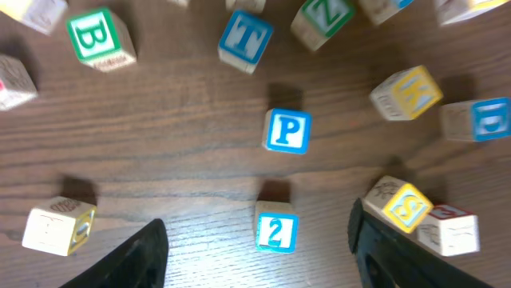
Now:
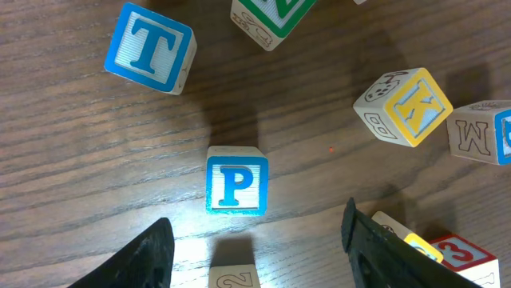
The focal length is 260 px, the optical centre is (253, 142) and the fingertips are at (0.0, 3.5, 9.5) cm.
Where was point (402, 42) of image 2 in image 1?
[408, 52]
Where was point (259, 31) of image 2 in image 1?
[311, 35]
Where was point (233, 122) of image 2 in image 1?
[285, 96]
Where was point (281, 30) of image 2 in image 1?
[326, 33]
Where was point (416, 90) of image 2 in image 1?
[415, 80]
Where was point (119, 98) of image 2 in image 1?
[212, 71]
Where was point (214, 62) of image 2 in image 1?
[277, 54]
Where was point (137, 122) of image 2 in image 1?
[221, 89]
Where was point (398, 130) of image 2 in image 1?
[401, 107]
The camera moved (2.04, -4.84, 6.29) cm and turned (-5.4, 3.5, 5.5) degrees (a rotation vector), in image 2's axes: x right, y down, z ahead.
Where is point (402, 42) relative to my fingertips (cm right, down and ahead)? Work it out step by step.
In image 1: (408, 52)
Lens distortion: small
Corrected for the turn = (408, 52) rotated by (5.4, -3.5, -5.5) degrees = (382, 13)
Shift in y = 13 - 42 = -29 px
Pixels from centre = 13 - 142 = -129 px
Depth = (focal length * move down - pixels from centre * move ahead) / shift = (260 * (-4.84) - (-129) * 6.29) / (-29) = (-1258.4 - (-811.41)) / (-29) = -446.99 / (-29) = 15.4 cm
Right of the camera ~ 8.9 cm
Down from the camera ~ -6.1 cm
Offset = (right, down, depth) - fingertips = (8.9, -6.1, 15.4) - (0.0, 3.5, 9.5) = (8.9, -9.6, 5.9) cm
Is that point where the fingertips would close? no
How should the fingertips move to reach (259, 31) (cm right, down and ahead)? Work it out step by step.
In image 1: (311, 35)
Lens distortion: small
Corrected for the turn = (311, 35) rotated by (5.4, -3.5, -5.5) degrees = (285, 2)
Shift in y = 2 - 31 = -29 px
Pixels from centre = 2 - 142 = -140 px
Depth = (focal length * move down - pixels from centre * move ahead) / shift = (260 * (-4.84) - (-140) * 6.29) / (-29) = (-1258.4 - (-880.6)) / (-29) = -377.8 / (-29) = 13.0 cm
Right of the camera = (x - centre x) * depth / focal length = (259 - 253) * 13.0 / 260 = 0.3 cm
Down from the camera = (y - centre y) * depth / focal length = (31 - 142) * 13.0 / 260 = -5.5 cm
Offset = (right, down, depth) - fingertips = (0.3, -5.5, 13.0) - (0.0, 3.5, 9.5) = (0.3, -9.0, 3.5) cm
Is that point where the fingertips would close? no
